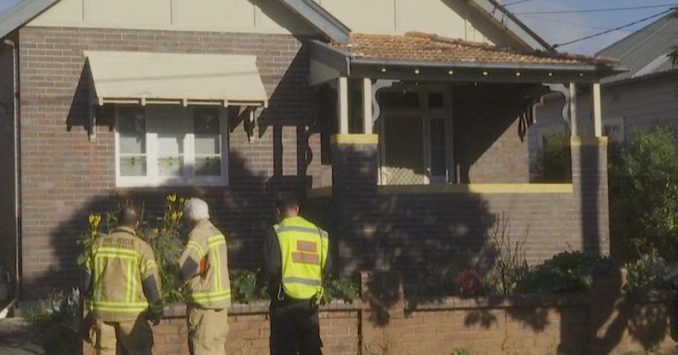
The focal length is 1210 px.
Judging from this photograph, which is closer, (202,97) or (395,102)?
(202,97)

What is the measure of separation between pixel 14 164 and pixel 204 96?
285 cm

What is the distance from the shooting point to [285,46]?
684 inches

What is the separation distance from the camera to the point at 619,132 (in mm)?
26083

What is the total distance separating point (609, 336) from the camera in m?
13.2

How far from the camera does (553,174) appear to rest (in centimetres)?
2348

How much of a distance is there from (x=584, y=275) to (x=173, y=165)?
6.28m

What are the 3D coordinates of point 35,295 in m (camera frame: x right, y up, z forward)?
(-4.05, -1.57, 16.00)

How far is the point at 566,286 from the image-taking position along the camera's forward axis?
13.3 metres

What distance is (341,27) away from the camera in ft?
56.1

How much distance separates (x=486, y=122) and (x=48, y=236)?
7.34 m

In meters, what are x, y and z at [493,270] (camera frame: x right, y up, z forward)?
(2.12, -1.27, 16.70)

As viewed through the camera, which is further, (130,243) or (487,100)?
(487,100)

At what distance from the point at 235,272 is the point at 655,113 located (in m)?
14.9

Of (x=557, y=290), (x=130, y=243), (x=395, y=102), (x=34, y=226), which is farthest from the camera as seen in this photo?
(x=395, y=102)

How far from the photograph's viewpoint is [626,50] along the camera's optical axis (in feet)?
95.5

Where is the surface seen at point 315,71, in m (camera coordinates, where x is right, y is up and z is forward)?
(-0.34, 1.51, 17.24)

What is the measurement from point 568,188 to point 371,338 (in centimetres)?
632

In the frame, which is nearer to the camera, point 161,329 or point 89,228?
point 161,329

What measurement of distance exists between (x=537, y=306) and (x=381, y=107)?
22.4 feet

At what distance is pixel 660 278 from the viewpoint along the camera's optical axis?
13.9m

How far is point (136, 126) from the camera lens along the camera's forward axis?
16810 mm

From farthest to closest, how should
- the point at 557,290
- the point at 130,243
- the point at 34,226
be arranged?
1. the point at 34,226
2. the point at 557,290
3. the point at 130,243
